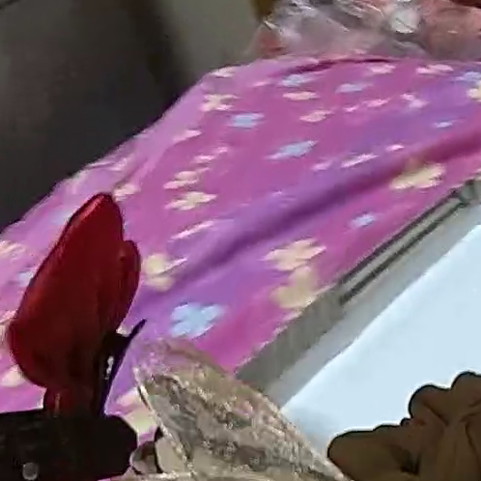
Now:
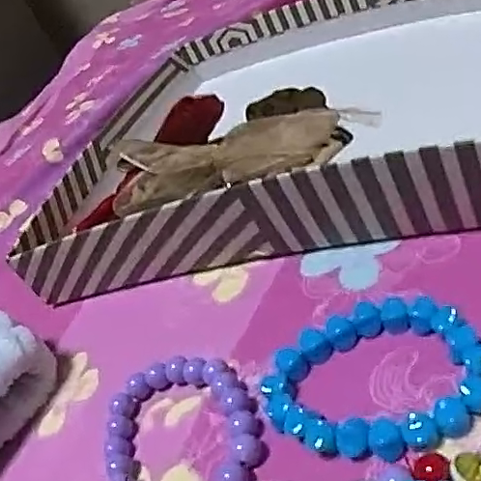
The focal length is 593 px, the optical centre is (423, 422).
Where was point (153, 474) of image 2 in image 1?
out of view
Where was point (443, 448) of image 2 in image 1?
out of view
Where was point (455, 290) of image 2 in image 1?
out of view
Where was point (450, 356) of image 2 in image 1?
out of view
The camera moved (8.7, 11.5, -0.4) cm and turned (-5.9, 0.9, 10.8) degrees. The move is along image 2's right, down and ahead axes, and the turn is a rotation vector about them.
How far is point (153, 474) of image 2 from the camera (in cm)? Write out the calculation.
Match in image 1: out of view, so can't triangulate
Depth by eye ≈ 17.8 cm
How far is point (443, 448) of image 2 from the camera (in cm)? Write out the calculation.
Match in image 1: out of view, so can't triangulate
Depth by eye ≈ 15.3 cm
